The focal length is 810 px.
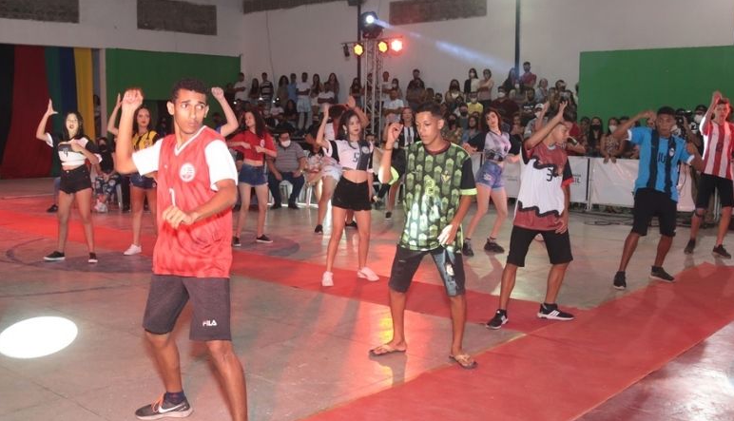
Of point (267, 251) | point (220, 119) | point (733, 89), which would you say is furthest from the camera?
point (220, 119)

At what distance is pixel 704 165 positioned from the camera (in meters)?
10.6

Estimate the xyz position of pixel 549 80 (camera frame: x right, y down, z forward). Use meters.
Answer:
(4.43, -3.18, 20.66)

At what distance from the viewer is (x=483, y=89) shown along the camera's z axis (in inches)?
792

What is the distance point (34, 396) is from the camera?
483 centimetres

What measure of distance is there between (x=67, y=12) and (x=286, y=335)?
65.6 ft

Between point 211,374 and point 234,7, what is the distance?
24.1 m

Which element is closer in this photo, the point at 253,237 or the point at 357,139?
the point at 357,139

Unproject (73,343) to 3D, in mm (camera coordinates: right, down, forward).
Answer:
(-2261, 1026, 6057)

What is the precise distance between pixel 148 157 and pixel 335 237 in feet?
14.6

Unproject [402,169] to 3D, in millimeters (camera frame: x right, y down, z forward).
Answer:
(250, -292, 5941)

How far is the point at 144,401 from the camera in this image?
15.8 ft

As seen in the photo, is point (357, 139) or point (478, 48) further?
point (478, 48)

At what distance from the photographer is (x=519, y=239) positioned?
7.02 metres

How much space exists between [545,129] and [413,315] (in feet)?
6.42

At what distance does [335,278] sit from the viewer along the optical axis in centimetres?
886

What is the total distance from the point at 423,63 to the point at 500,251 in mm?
12955

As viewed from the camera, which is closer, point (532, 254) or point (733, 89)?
point (532, 254)

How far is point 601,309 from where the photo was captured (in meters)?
7.73

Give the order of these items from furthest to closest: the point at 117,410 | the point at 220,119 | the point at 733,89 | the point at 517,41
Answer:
the point at 220,119 → the point at 517,41 → the point at 733,89 → the point at 117,410

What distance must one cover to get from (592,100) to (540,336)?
1247 cm

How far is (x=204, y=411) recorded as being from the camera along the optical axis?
4.73 meters

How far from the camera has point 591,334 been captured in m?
6.81
